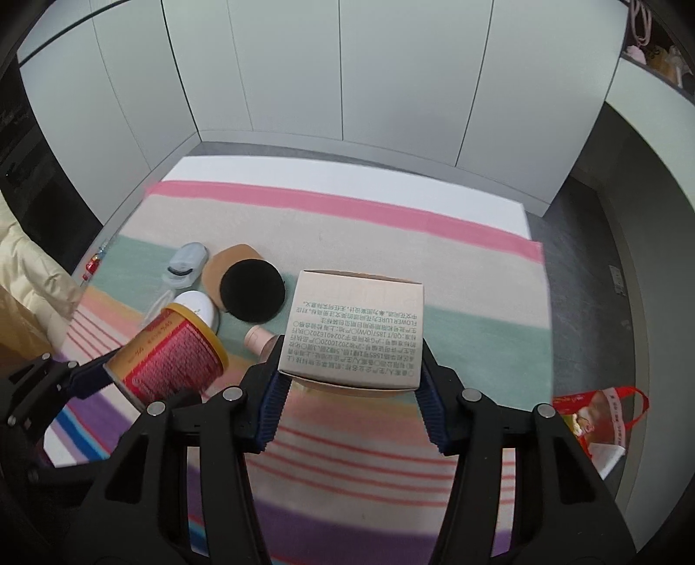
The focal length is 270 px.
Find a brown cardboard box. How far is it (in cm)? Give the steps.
Location: (353, 336)
Edges: (287, 326), (421, 341)
Size in the image = sqrt((421 - 287)^2 + (341 - 326)^2) = 135 px
Real size: about 4.9 cm
Depth = focal length * real size / size in the image = 270 * 4.9 / 135 = 9.8 cm
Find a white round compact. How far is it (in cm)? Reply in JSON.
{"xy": [196, 300], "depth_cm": 21.2}
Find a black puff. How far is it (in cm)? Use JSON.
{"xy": [252, 287], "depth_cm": 20.8}
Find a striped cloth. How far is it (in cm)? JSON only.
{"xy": [351, 481], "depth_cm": 15.2}
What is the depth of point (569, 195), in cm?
101.0
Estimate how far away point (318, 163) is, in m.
0.334
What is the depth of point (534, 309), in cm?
21.8
